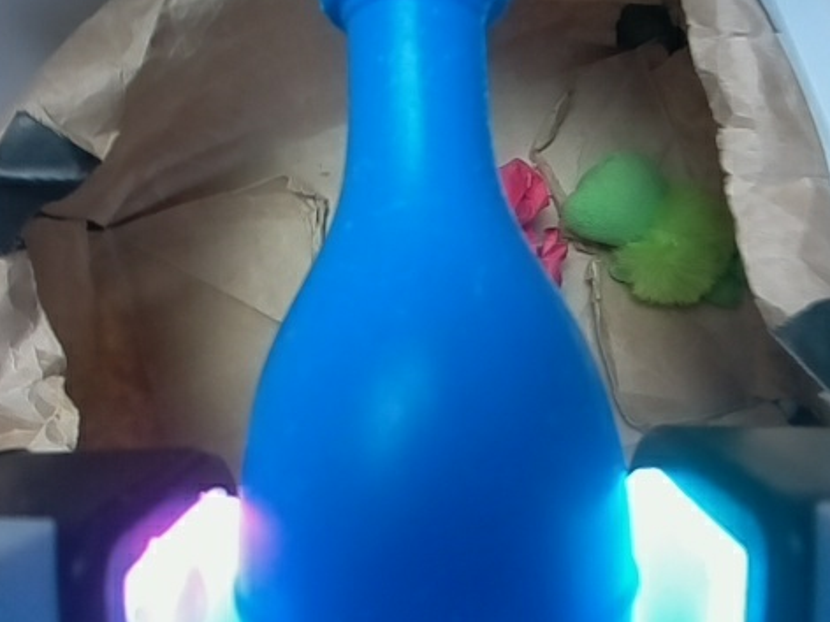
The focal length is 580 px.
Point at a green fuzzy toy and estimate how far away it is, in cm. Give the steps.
Pixel: (670, 232)
Endpoints: (631, 291), (689, 184)
Size in pixels = sqrt((689 - 631)**2 + (291 - 184)**2) = 122 px
Real size ~ 4.4 cm
Depth = focal length * real size / size in pixels = 580 * 4.4 / 122 = 20.9 cm
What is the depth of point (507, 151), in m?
0.24
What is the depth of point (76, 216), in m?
0.22
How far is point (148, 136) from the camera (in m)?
0.21
